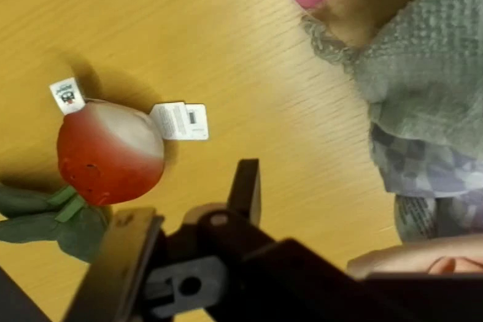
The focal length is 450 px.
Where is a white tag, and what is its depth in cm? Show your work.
Position in the image: (66, 91)
Edge pixels: (60, 81), (75, 111)
Size in the image = sqrt((75 - 60)^2 + (111 - 81)^2) = 34 px
Actual size: about 2.5 cm
Depth = focal length * actual size / size in the image = 450 * 2.5 / 34 = 33.1 cm
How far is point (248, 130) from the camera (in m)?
0.381
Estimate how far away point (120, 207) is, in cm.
42.2
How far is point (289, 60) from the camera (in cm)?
35.4
